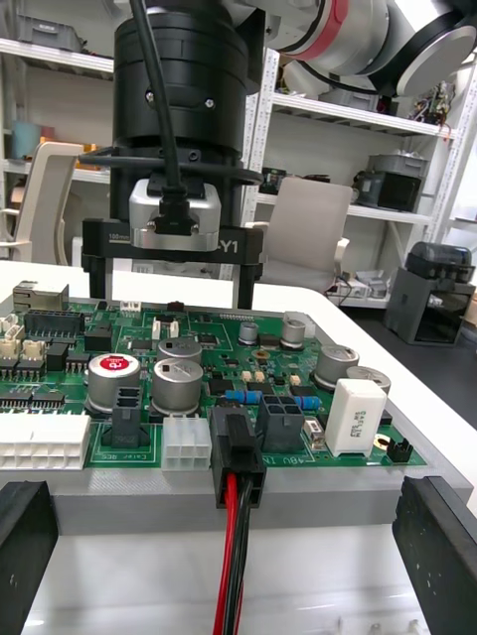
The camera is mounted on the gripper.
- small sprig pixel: small sprig not found
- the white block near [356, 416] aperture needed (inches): 0.6
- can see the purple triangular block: 0
